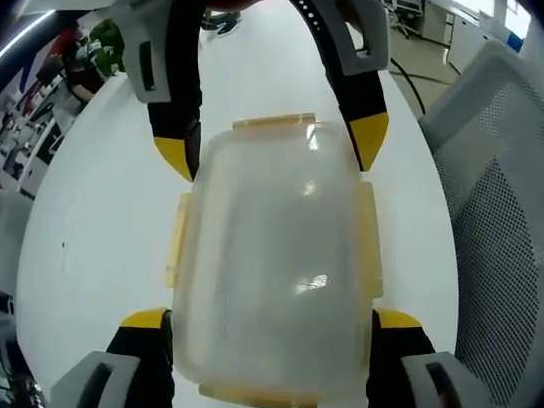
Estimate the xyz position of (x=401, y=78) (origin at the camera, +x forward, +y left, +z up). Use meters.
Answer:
(1.387, -1.139, 1.144)

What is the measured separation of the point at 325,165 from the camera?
16.1cm

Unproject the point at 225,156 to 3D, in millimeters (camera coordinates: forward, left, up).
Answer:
(171, 39, 40)

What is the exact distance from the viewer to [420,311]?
0.127 meters

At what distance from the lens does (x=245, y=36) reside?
0.465 meters

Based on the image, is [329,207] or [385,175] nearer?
[329,207]

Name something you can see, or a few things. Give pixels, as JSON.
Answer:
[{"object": "grey mesh office chair", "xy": [511, 220]}, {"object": "white table", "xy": [96, 230]}, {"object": "clear plastic food container", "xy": [271, 260]}]

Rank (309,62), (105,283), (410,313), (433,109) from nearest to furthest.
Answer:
(410,313)
(433,109)
(105,283)
(309,62)

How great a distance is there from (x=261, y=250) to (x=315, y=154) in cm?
8.6

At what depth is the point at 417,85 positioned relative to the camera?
51.58 inches

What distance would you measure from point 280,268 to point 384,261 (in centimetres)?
9.1

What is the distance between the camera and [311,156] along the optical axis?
0.545 ft

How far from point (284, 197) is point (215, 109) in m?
0.221

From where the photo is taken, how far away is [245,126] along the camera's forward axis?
169mm

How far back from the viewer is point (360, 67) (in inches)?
2.77

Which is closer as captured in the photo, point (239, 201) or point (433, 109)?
point (239, 201)

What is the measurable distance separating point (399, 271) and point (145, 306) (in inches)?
9.99

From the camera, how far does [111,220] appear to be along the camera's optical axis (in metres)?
0.250
